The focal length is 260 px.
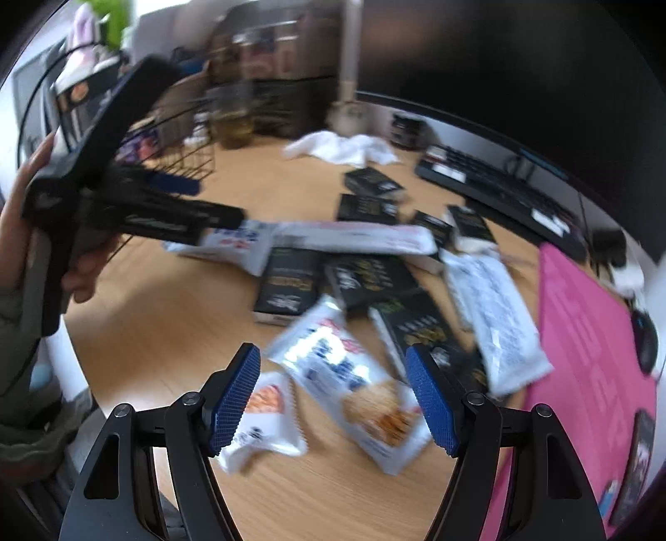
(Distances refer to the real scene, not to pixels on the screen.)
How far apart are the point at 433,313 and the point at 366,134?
423 mm

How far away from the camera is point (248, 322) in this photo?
181 mm

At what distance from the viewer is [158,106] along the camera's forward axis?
0.333 m

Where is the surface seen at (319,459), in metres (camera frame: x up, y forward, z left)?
(-0.105, 0.124, 0.007)

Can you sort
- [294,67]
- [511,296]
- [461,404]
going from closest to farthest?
[461,404] → [511,296] → [294,67]

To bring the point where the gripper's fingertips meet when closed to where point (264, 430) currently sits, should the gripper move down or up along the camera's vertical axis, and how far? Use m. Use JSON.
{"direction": "down", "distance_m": 0.047}

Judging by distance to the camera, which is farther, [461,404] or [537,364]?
[537,364]

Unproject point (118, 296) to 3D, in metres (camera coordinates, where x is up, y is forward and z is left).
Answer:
(-0.016, 0.187, 0.210)

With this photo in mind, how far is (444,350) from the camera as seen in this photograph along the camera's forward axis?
0.151 meters

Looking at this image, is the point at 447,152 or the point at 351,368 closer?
the point at 351,368

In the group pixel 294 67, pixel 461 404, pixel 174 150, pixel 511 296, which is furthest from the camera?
pixel 174 150

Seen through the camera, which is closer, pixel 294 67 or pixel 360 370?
pixel 360 370

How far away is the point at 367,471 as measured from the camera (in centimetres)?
11.9

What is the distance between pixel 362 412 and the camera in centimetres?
12.3

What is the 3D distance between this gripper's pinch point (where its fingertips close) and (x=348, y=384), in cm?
2.2

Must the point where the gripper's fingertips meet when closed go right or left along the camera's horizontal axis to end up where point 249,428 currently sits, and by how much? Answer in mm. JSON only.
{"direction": "left", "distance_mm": 47}

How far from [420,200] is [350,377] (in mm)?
247

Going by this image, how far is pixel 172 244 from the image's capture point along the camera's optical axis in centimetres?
21.4

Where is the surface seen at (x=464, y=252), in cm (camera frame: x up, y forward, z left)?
(2.7, 23.7, -13.5)

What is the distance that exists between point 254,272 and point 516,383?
0.208 metres

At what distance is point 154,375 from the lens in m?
0.146

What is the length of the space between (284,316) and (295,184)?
0.202 meters

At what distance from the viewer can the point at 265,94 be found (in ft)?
1.189

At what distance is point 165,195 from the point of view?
0.131m

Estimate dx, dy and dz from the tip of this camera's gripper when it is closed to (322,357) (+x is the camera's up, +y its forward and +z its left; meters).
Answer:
(-0.008, 0.012, 0.006)

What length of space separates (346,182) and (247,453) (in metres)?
0.289

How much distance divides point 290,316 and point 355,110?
411mm
